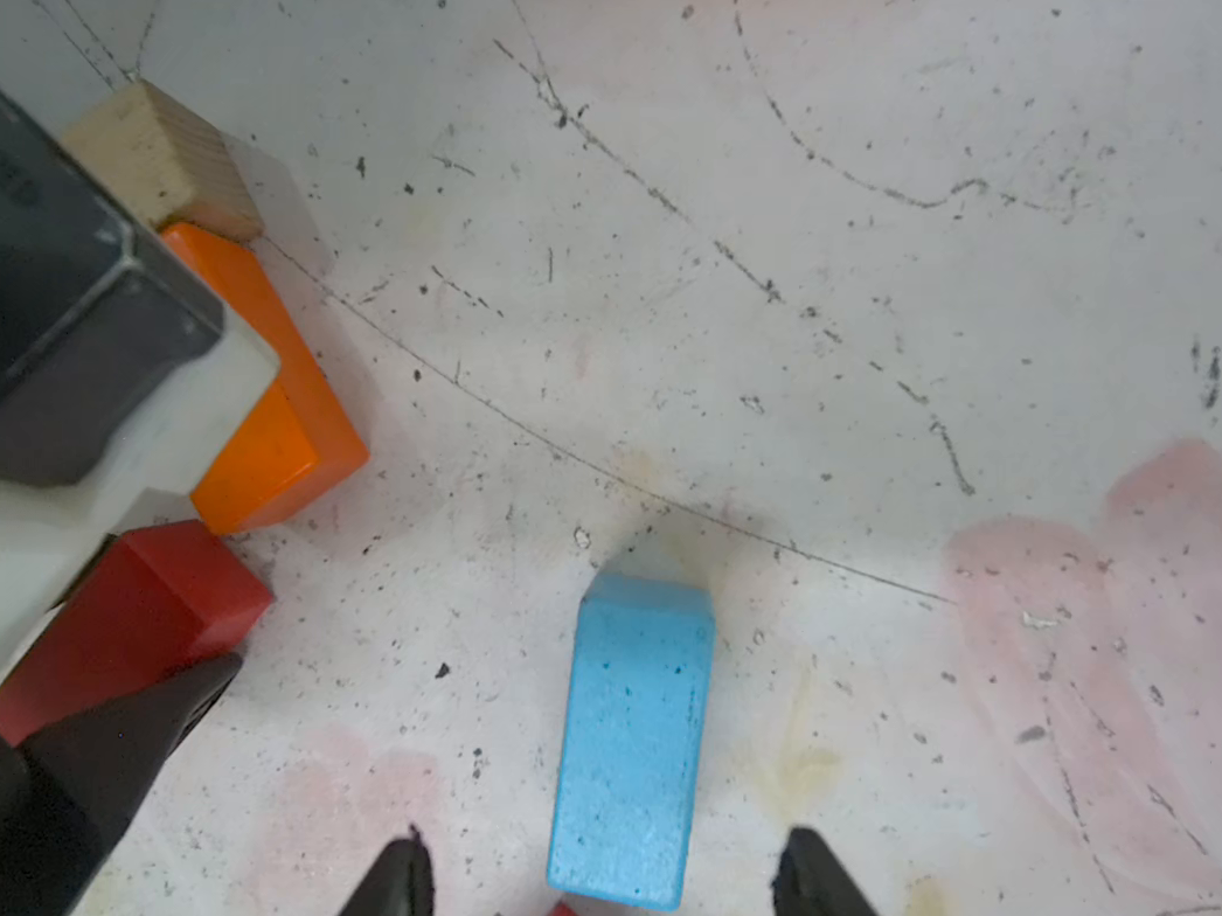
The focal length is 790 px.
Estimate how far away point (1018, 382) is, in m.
0.183
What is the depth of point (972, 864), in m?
0.184
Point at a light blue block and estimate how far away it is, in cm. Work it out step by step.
Location: (646, 620)
Opposite edges: (564, 732), (699, 749)
Size in pixels = √((699 − 564)² + (749 − 732)²) = 136 px
Real size ≈ 2.8 cm
Depth = focal length × real size / size in pixels = 790 × 2.8 / 136 = 16.3 cm
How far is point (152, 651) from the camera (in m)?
0.174
